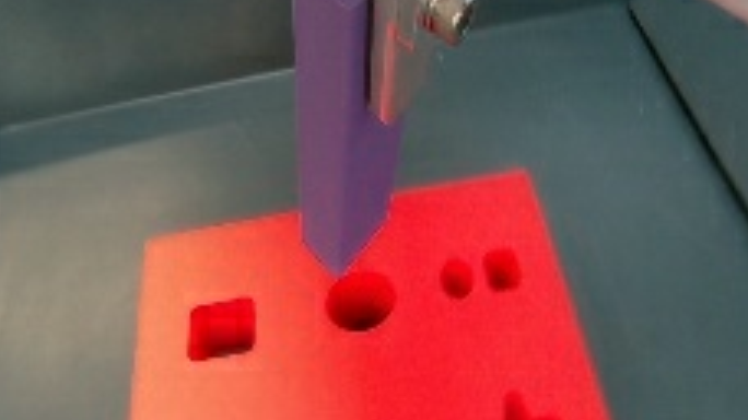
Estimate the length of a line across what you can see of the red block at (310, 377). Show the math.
Physical size ≈ 23.0 cm
Edges: (136, 377), (595, 377)
Size in pixels = 595 − 136 = 459 px
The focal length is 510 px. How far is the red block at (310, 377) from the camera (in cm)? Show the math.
Distance = focal length × physical size ÷ size in pixels = 510 × 23.0 ÷ 459 = 25.6 cm
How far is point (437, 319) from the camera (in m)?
0.27
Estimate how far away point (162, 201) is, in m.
0.37
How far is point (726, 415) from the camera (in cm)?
28.2
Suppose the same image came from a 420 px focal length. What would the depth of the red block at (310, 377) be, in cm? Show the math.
Distance = focal length × physical size ÷ size in pixels = 420 × 23.0 ÷ 459 = 21.0 cm
